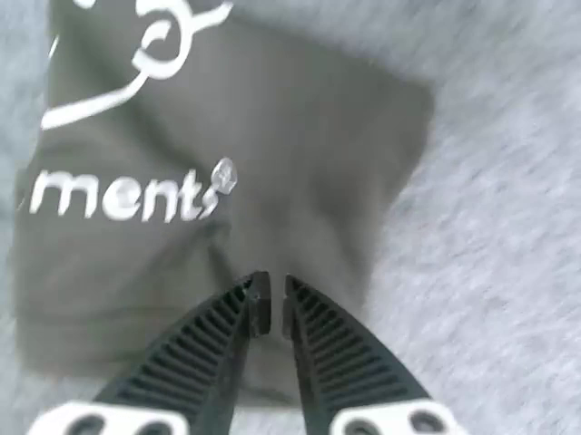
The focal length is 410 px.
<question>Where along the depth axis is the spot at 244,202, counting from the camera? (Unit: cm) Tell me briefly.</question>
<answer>About 19.0 cm.</answer>
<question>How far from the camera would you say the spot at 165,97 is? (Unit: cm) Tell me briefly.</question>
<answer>It's roughly 17.5 cm from the lens.</answer>
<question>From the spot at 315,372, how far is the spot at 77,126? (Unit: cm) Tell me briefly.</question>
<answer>About 14.7 cm.</answer>
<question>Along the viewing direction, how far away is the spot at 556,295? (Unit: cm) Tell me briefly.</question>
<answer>Its depth is about 22.4 cm.</answer>
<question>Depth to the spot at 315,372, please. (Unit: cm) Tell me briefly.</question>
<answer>9.1 cm, roughly.</answer>
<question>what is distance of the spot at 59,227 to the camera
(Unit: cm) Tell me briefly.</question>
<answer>Maybe 18.3 cm.</answer>
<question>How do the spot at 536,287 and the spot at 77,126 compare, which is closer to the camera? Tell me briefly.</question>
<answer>Should be the spot at 77,126.</answer>
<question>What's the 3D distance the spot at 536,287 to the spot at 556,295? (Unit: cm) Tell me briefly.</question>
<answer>It comes to 1.4 cm.</answer>
